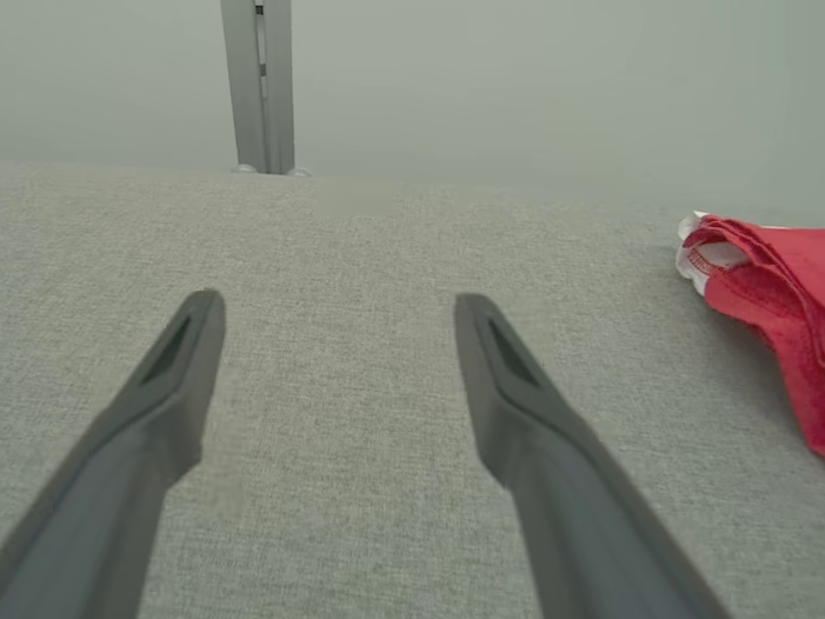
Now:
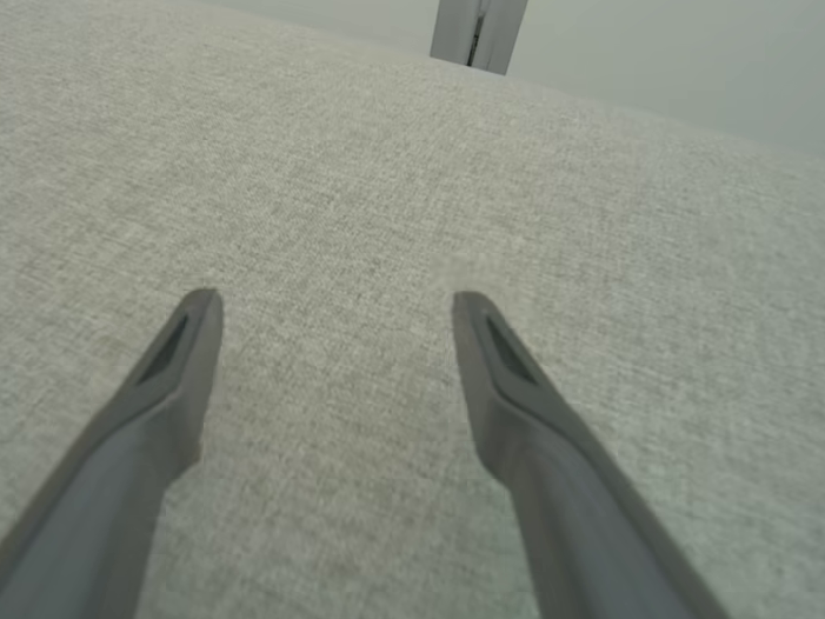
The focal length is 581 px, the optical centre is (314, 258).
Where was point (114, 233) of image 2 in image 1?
[43, 302]
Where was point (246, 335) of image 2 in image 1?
[114, 326]
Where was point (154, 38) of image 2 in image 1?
[33, 198]
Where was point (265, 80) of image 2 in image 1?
[106, 210]
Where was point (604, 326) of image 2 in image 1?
[271, 288]
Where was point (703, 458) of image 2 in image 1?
[302, 324]
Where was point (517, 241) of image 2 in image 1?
[237, 263]
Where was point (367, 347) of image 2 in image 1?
[167, 318]
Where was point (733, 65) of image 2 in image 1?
[433, 125]
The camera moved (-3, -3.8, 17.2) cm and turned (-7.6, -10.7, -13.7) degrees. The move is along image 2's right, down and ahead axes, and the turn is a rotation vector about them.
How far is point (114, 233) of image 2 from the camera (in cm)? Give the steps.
Match in image 1: (43, 302)
Lens distortion: small
With the camera's turn undone = (43, 302) rotated by (7.6, 10.7, 13.7) degrees = (170, 176)
Parallax in y = 176 - 233 = -57 px
Pixels from centre = 176 - 258 = -82 px
Depth = (focal length × move down - pixels from centre × move ahead) / parallax = (581 × (-3.8) - (-82) × 17.2) / (-57) = (-2207.8 - (-1410.4)) / (-57) = -797.4 / (-57) = 14.0 cm
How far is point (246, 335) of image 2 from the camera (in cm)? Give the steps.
Match in image 1: (114, 326)
Lens distortion: small
With the camera's turn undone = (114, 326) rotated by (7.6, 10.7, 13.7) degrees = (228, 213)
Parallax in y = 213 - 335 = -122 px
Pixels from centre = 213 - 258 = -45 px
Depth = (focal length × move down - pixels from centre × move ahead) / parallax = (581 × (-3.8) - (-45) × 17.2) / (-122) = (-2207.8 - (-774)) / (-122) = -1433.8 / (-122) = 11.8 cm
